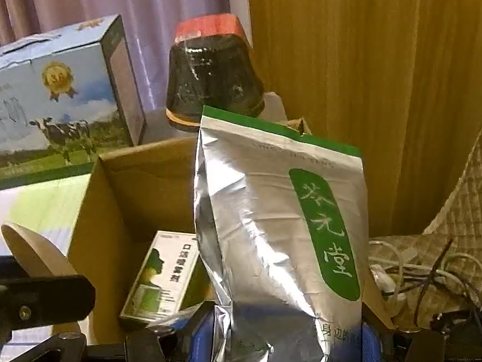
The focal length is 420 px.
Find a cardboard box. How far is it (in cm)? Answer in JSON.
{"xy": [46, 102], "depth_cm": 48.4}
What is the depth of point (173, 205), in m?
0.433
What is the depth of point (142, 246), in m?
0.455
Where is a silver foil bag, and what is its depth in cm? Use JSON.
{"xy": [279, 207], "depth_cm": 13.2}
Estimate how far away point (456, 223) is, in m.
0.841
